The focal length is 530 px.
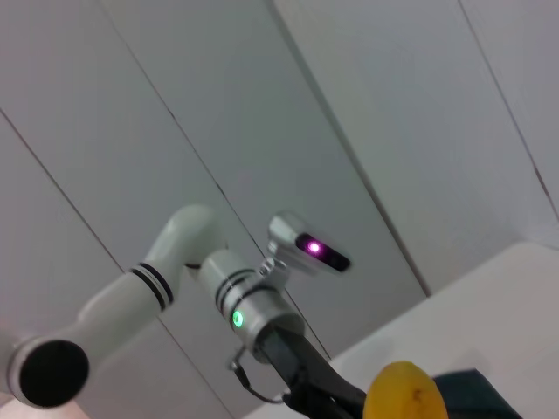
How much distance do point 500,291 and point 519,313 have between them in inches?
2.65

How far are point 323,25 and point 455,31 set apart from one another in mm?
500

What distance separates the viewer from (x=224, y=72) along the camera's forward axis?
142.9 centimetres

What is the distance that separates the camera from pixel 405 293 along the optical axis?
168.5cm

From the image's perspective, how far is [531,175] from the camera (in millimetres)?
735

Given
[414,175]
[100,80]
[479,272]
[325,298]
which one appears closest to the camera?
[479,272]

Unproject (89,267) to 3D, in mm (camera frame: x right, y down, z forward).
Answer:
(-569, 162, 1548)

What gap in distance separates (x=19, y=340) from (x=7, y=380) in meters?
0.036

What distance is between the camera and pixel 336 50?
1.148 meters

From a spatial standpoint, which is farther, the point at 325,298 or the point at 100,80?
the point at 325,298

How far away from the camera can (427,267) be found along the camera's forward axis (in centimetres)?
148.5

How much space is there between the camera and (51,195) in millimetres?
1473

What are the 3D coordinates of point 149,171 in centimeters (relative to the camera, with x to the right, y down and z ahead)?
(-38.1, -11.4, 148.9)

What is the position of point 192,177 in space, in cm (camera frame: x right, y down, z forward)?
(-26.4, -9.8, 150.8)

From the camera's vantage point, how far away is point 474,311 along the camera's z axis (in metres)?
0.788

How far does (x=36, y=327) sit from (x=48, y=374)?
3.966 feet

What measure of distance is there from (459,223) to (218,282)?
61.4 cm

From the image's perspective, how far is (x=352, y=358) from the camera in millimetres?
852

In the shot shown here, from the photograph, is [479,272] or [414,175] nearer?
[479,272]

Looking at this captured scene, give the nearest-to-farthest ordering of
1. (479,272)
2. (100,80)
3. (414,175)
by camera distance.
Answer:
(479,272) → (414,175) → (100,80)

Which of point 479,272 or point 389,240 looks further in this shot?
point 389,240

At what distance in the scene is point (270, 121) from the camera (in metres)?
1.483

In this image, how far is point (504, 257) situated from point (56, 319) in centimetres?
127.5
